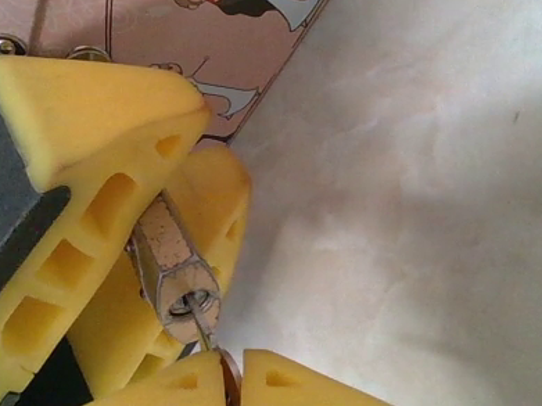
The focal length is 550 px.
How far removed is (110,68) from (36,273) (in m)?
0.041

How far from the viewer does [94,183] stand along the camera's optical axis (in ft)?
0.280

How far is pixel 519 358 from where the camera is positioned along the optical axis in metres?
0.092

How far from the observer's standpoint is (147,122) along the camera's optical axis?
0.301ft

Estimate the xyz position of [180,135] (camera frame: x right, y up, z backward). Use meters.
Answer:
(-0.017, 0.013, -0.101)

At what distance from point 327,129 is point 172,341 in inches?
2.55

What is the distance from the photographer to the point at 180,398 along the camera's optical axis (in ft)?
0.244

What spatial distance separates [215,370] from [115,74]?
0.184 ft

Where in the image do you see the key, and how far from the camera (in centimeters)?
(230,380), 8.1 centimeters

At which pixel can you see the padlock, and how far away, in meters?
(172, 265), 0.100 meters

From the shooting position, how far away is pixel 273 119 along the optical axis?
16.5 cm

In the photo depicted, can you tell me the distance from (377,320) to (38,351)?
69 millimetres

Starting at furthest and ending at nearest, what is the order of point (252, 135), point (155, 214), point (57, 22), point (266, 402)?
point (252, 135) > point (57, 22) > point (155, 214) > point (266, 402)

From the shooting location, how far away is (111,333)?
0.119 m

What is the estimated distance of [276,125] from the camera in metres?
0.163

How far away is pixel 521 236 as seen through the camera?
93mm

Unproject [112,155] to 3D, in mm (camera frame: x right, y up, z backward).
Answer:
(-26, 8, -87)

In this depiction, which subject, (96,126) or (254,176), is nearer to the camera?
(96,126)

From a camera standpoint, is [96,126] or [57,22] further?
[57,22]
